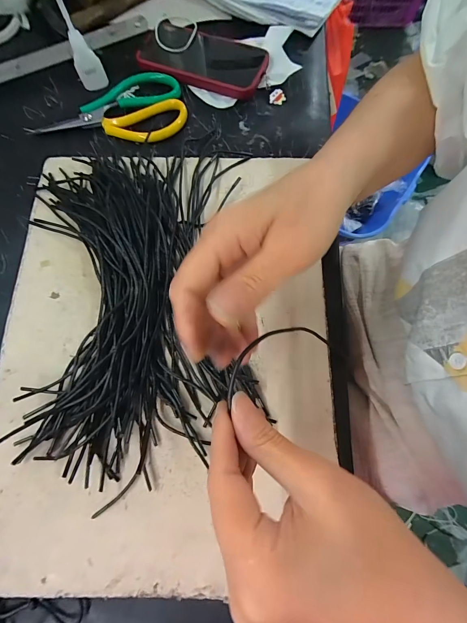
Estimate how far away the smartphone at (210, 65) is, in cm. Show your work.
Edge pixels: (143, 44), (262, 79)
Real size parallel to the image plane ≈ 16.3 cm
Apparent size = √((262 - 143)² + (79 - 44)²) = 124 px
Focal length ≈ 290 px
Distance = focal length × real size / apparent size = 290 × 16.3 / 124 = 38.1 cm
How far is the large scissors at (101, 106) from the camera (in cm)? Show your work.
Edge pixels: (29, 129), (162, 139)
Real size parallel to the image plane ≈ 16.7 cm
Apparent size = √((162 - 29)² + (139 - 129)²) = 133 px
Distance = focal length × real size / apparent size = 290 × 16.7 / 133 = 36.4 cm
